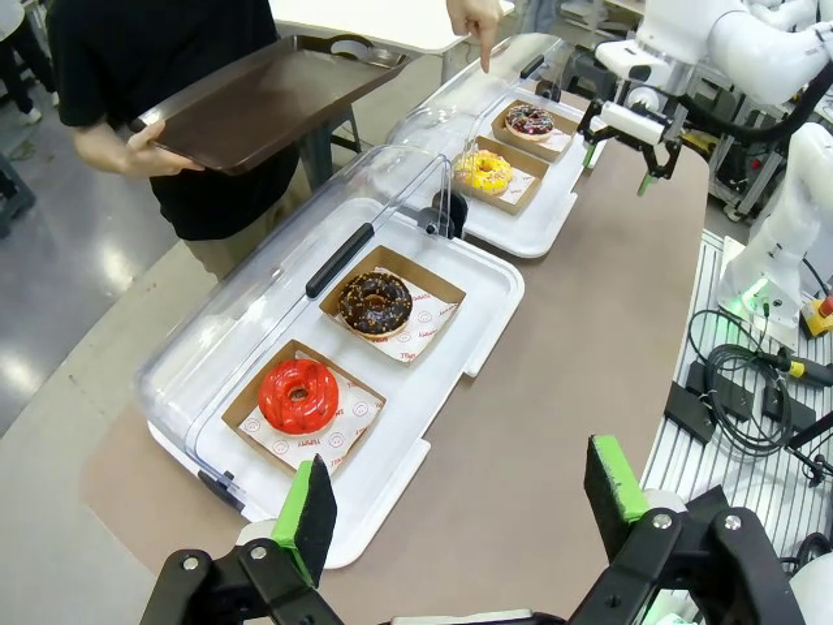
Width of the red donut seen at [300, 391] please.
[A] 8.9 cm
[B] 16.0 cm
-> [A] 8.9 cm
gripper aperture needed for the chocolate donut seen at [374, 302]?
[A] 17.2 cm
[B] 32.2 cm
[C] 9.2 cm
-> [C] 9.2 cm
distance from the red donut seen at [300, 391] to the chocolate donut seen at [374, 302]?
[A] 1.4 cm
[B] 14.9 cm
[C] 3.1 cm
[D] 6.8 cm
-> [B] 14.9 cm
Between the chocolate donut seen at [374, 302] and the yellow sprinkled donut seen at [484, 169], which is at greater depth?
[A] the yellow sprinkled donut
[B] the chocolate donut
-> [A] the yellow sprinkled donut
